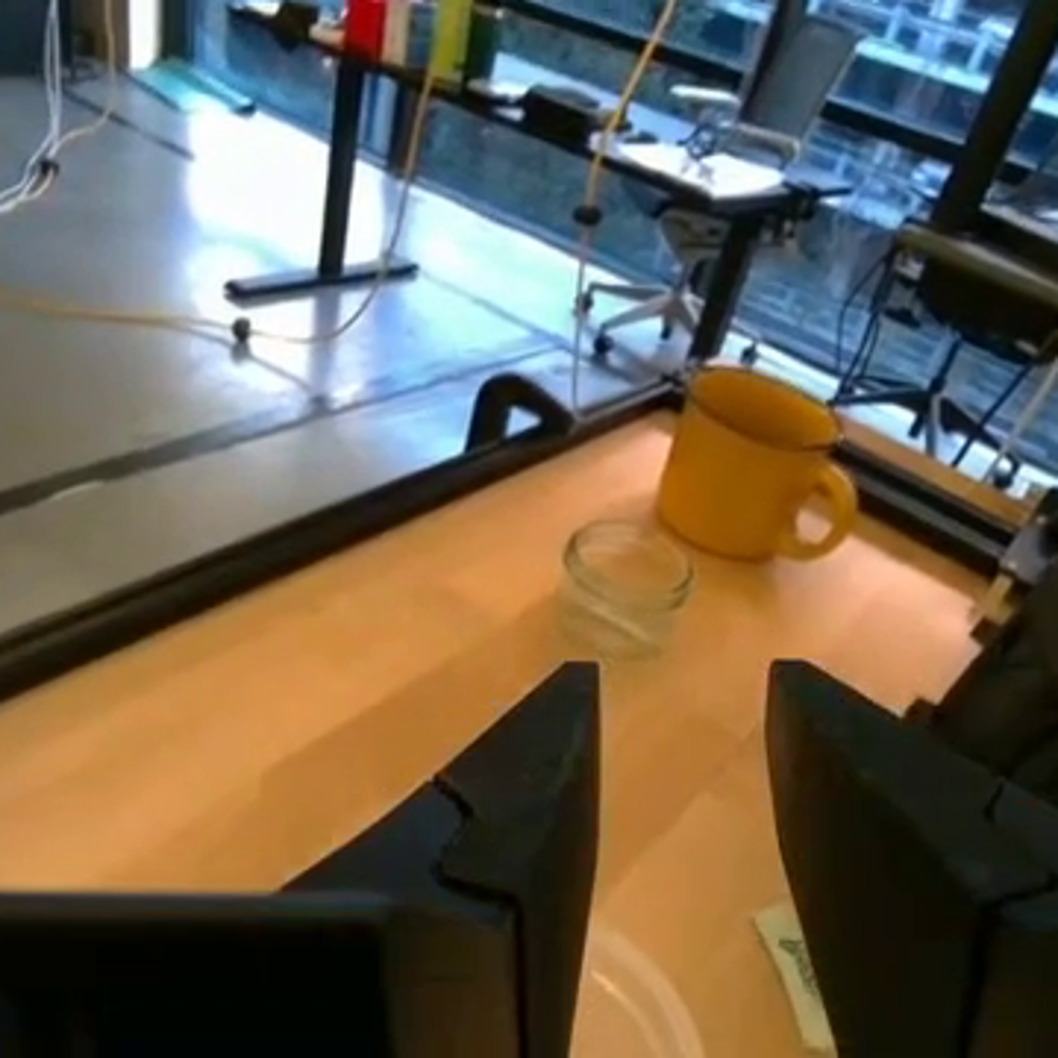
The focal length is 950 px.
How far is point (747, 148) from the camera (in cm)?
249.1
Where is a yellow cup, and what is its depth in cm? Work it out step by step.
Pixel: (747, 468)
Opposite edges: (675, 444), (857, 501)
Size in pixels = √((857 - 675)² + (501 - 444)²) = 191 px
Physical size ≈ 12.4 cm
Distance = focal length · physical size / size in pixels = 950 · 12.4 / 191 = 61.7 cm
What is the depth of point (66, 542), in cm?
183.6
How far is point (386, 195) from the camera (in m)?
3.923
